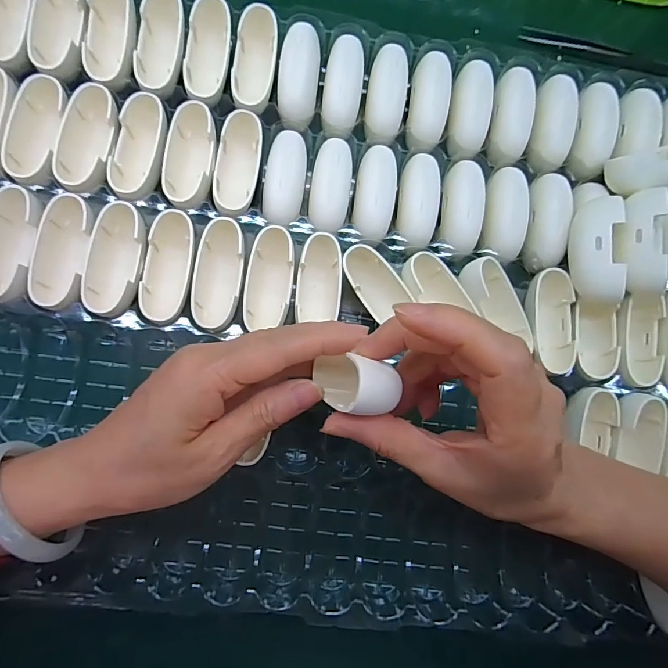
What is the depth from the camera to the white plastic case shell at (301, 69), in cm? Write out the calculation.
Edge pixels: (304, 21), (293, 129)
Real span across the line of sight ≈ 7.5 cm
Span in the image = sqrt((304 - 293)^2 + (129 - 21)^2) = 109 px
Focal length ≈ 420 px
Distance from the camera = focal length * real span / span in the image = 420 * 7.5 / 109 = 28.9 cm
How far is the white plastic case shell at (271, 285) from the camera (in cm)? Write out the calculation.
Edge pixels: (277, 226), (261, 329)
Real span across the line of sight ≈ 6.7 cm
Span in the image = sqrt((277 - 261)^2 + (329 - 226)^2) = 104 px
Distance from the camera = focal length * real span / span in the image = 420 * 6.7 / 104 = 27.1 cm
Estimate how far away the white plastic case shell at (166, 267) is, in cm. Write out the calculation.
Edge pixels: (178, 210), (156, 324)
Real span across the line of sight ≈ 7.2 cm
Span in the image = sqrt((178 - 156)^2 + (324 - 210)^2) = 116 px
Distance from the camera = focal length * real span / span in the image = 420 * 7.2 / 116 = 26.1 cm
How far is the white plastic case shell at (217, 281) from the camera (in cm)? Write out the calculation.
Edge pixels: (227, 217), (208, 331)
Real span across the line of sight ≈ 7.3 cm
Span in the image = sqrt((227 - 208)^2 + (331 - 217)^2) = 116 px
Distance from the camera = focal length * real span / span in the image = 420 * 7.3 / 116 = 26.4 cm
